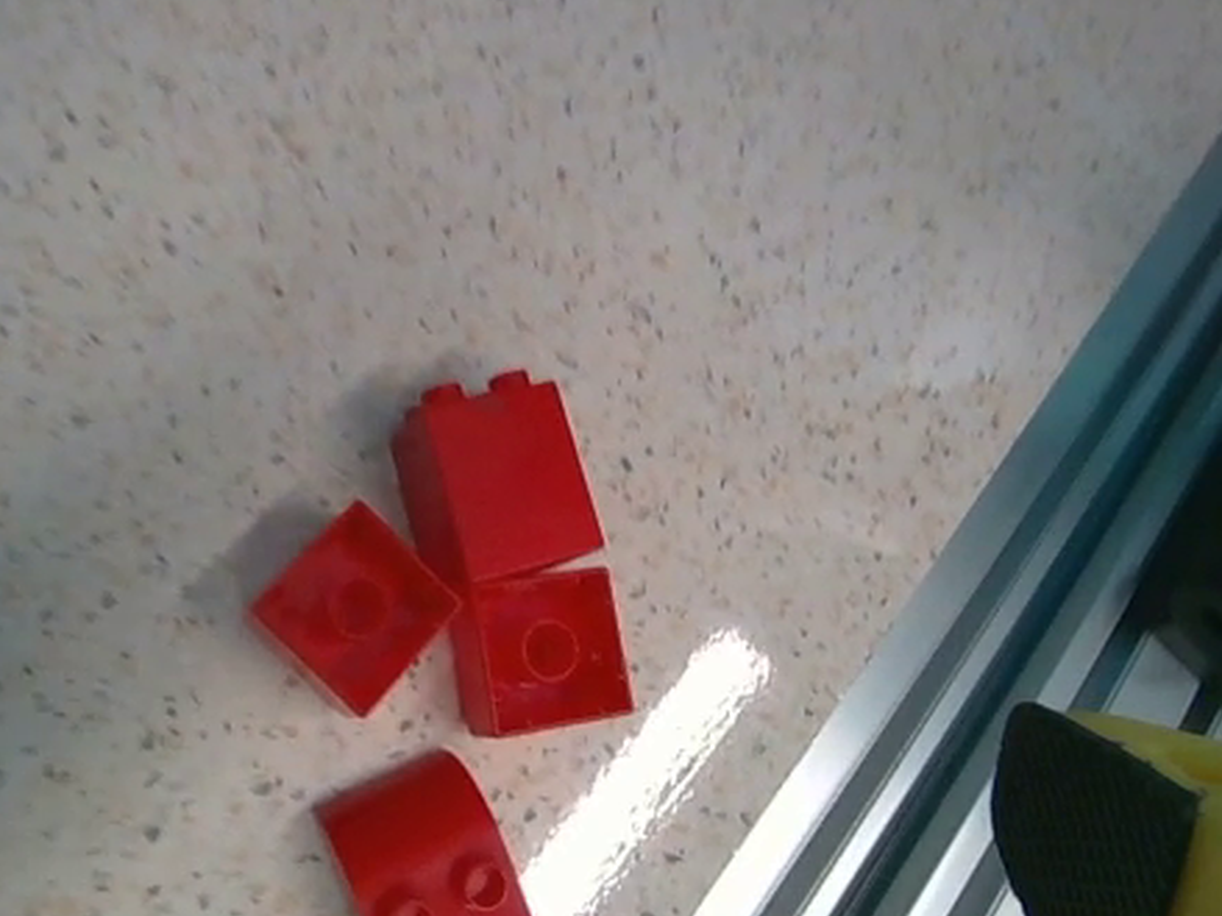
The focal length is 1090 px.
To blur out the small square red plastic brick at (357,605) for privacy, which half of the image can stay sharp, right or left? Right.
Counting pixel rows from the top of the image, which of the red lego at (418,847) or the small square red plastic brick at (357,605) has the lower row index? The small square red plastic brick.
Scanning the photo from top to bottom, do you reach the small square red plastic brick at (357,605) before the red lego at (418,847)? Yes.
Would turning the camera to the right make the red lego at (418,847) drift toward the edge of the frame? Yes.
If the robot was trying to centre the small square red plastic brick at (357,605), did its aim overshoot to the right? Yes.
